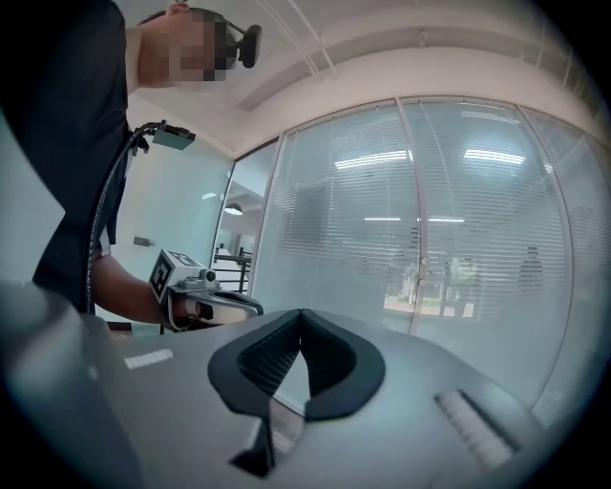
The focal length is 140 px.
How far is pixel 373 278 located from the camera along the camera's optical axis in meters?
0.645

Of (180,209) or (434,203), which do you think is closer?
(434,203)

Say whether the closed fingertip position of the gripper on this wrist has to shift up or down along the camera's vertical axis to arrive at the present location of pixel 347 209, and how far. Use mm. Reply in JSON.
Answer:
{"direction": "up", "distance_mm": 234}

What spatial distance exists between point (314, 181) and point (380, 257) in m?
0.638

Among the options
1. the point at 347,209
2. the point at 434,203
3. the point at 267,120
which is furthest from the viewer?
the point at 267,120

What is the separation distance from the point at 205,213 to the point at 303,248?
4.413 ft

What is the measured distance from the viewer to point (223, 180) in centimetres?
161.7

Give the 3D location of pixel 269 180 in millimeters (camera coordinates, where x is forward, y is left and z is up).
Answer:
(1158, 309, 529)

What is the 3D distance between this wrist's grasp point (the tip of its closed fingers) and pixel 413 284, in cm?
65.9

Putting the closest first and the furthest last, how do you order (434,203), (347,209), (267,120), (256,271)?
(434,203), (347,209), (256,271), (267,120)

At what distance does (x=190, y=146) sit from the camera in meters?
1.218

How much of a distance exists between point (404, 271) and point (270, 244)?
0.843 meters

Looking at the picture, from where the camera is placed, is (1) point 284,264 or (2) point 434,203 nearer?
(2) point 434,203

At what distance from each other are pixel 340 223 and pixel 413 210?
15.15 inches

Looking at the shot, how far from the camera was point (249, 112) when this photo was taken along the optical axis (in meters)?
1.913

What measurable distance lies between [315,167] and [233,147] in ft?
5.356

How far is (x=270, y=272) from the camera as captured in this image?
977 millimetres

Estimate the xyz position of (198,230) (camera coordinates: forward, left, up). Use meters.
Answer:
(1.406, 1.218, 0.125)

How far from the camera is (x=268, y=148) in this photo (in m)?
1.416

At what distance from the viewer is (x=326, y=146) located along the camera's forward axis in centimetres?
94.2

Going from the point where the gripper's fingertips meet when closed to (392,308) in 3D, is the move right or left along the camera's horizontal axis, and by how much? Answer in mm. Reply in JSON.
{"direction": "right", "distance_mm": 406}

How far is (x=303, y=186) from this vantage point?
0.980m

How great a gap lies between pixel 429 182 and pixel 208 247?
2.027 metres

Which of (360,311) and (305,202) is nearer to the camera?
(360,311)

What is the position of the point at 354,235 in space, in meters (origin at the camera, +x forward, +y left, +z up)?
(0.736, -0.258, 0.033)

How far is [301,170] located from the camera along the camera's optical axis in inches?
40.10

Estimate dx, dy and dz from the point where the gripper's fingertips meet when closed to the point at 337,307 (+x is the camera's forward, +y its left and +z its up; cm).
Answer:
(59.7, -17.2, -28.8)
